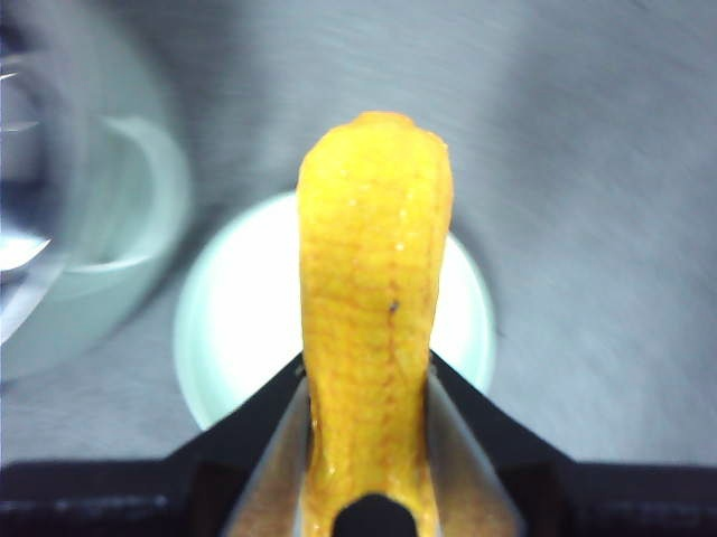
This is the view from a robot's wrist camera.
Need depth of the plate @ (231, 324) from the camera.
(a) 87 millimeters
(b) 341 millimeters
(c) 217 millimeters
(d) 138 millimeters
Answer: (b)
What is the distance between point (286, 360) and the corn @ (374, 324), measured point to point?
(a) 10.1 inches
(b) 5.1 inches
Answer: (a)
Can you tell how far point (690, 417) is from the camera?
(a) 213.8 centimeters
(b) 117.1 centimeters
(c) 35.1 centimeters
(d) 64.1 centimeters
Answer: (c)
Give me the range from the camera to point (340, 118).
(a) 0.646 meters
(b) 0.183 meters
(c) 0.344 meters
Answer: (c)
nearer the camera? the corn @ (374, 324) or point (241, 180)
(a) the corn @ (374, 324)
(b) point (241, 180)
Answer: (a)
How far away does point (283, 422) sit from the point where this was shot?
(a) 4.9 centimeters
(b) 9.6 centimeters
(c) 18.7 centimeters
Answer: (b)
